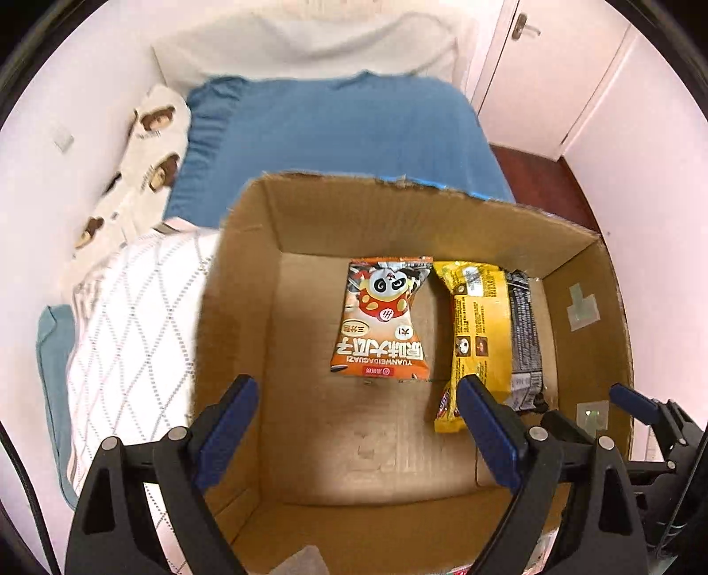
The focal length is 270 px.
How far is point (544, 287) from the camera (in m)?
0.257
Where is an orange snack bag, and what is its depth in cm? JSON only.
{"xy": [377, 340], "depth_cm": 21.3}
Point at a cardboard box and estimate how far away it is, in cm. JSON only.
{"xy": [343, 465], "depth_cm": 18.8}
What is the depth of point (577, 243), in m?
0.201
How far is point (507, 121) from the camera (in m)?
1.221
